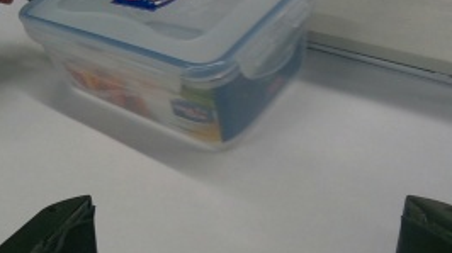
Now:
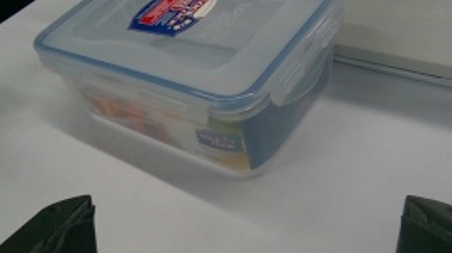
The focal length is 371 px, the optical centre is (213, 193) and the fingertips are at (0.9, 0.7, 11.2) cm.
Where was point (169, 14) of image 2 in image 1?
out of view
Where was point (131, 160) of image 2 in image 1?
[108, 133]
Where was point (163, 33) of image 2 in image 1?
[145, 7]
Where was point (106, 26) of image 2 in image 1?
out of view
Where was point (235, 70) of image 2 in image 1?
[208, 42]
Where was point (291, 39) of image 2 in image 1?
[263, 17]
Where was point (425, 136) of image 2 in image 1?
[406, 123]
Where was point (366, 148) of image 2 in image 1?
[342, 130]
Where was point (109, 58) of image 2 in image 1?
[92, 28]
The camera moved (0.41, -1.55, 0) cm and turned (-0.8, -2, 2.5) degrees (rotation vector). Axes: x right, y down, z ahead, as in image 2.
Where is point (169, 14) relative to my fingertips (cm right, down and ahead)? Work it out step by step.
In image 1: out of view, so can't triangulate
Estimated depth ≈ 24.0 cm
Right of the camera = (x − centre x) × depth ÷ focal length = (169 − 213) × 24.0 ÷ 371 = -2.8 cm
Down from the camera = (y − centre y) × depth ÷ focal length = (14 − 193) × 24.0 ÷ 371 = -11.6 cm
Offset = (right, down, depth) − fingertips = (-2.8, -11.6, 24.0) − (0.9, 0.7, 11.2) = (-3.7, -12.3, 12.8) cm
Between the fingers? no
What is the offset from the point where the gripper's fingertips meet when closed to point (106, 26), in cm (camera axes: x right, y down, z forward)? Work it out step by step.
In image 1: out of view, so can't triangulate
Estimated depth ≈ 25.5 cm
Right of the camera = (x − centre x) × depth ÷ focal length = (106 − 213) × 25.5 ÷ 371 = -7.4 cm
Down from the camera = (y − centre y) × depth ÷ focal length = (26 − 193) × 25.5 ÷ 371 = -11.5 cm
Offset = (right, down, depth) − fingertips = (-7.4, -11.5, 25.5) − (0.9, 0.7, 11.2) = (-8.3, -12.2, 14.3) cm
Between the fingers? no
